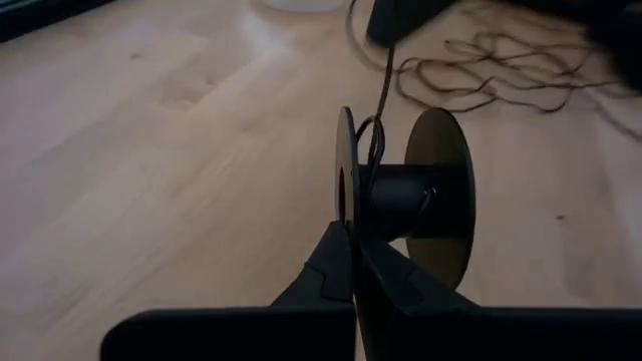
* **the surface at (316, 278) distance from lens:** 6.9 cm.
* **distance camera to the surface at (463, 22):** 40.8 cm.
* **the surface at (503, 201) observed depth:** 21.8 cm.
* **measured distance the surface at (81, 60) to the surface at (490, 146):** 32.9 cm.
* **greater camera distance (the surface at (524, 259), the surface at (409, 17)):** The surface at (524, 259).
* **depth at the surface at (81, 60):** 25.5 cm.
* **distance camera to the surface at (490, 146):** 25.4 cm.
